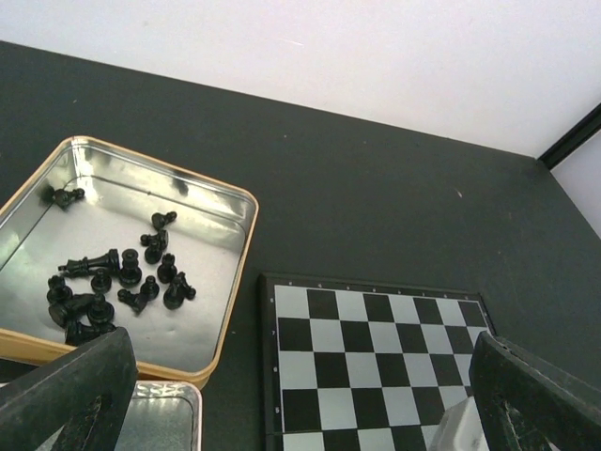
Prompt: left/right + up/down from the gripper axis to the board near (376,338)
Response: right: 6.9 centimeters; down: 18.1 centimeters

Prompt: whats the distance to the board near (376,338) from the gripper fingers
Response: 28.3 centimeters

